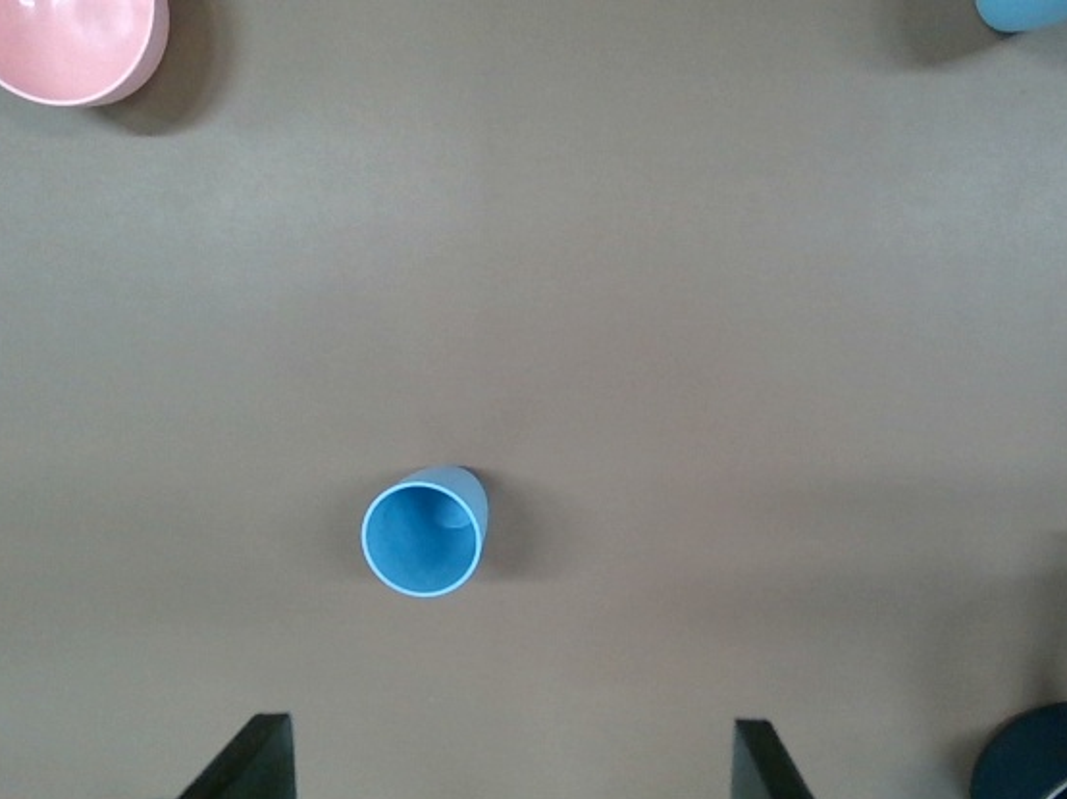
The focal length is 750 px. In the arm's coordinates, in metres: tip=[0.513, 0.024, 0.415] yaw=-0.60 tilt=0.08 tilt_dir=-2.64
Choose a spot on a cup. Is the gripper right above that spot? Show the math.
Cup: pixel (424, 524)
Spot straight below the gripper: (570, 438)
Offset right in the picture ≈ -0.112 m
Offset up in the picture ≈ -0.062 m
Picture right, in the arm's axes = (cos(yaw), sin(yaw)) = (cos(-0.60), sin(-0.60)) = (0.825, -0.565)
Picture up, in the arm's axes = (-sin(yaw), cos(yaw)) = (0.565, 0.825)
Move = offset right × picture right + offset up × picture up = -0.112 × (0.825, -0.565) + (-0.062) × (0.565, 0.825) = (-0.127, 0.012) m
Target = tip + move = (0.513, 0.024) + (-0.127, 0.012) = (0.386, 0.036) m
Distance to move = √((-0.127)² + 0.012²) = 0.128 m
Lined up (within 0.02 m)? 0.128 ≥ 0.02, so no
